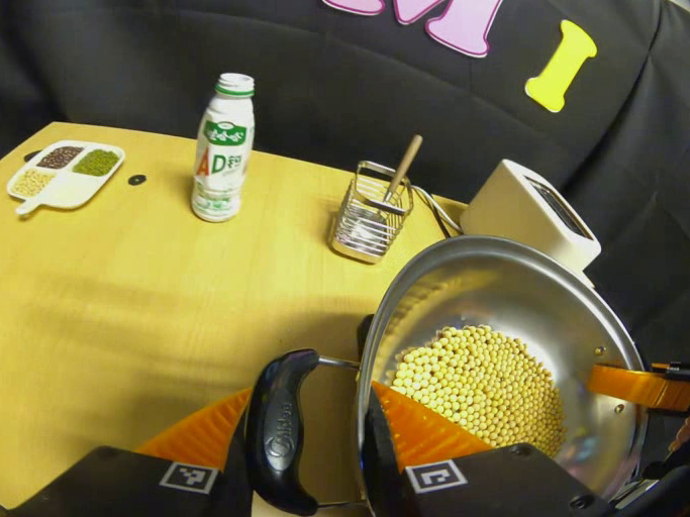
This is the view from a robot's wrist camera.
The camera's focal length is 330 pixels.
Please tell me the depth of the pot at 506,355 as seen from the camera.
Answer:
Around 24.3 centimeters
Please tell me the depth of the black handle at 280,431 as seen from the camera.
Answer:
Around 9.6 centimeters
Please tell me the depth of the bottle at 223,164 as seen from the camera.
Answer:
Around 32.1 centimeters
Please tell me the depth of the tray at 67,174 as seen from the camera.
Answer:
Around 30.9 centimeters
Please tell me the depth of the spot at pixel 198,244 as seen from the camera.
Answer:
Around 34.9 centimeters
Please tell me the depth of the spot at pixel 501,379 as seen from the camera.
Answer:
Around 22.5 centimeters
